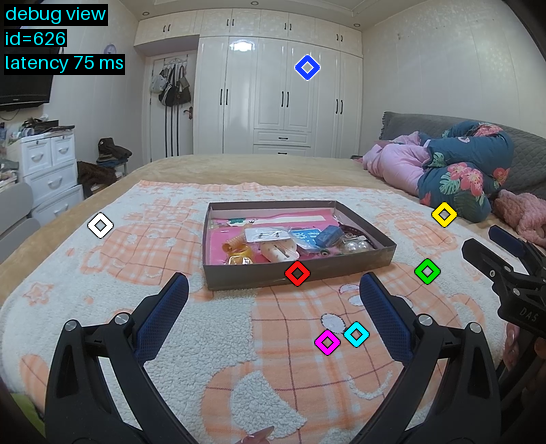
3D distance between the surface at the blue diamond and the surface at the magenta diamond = 306.9 cm
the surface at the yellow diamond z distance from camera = 57.5 cm
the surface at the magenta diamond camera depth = 17.7 cm
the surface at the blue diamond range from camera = 230.8 cm
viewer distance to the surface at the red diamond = 26.6 cm
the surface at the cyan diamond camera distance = 18.4 cm
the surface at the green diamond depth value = 28.3 cm
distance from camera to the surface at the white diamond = 34.9 cm
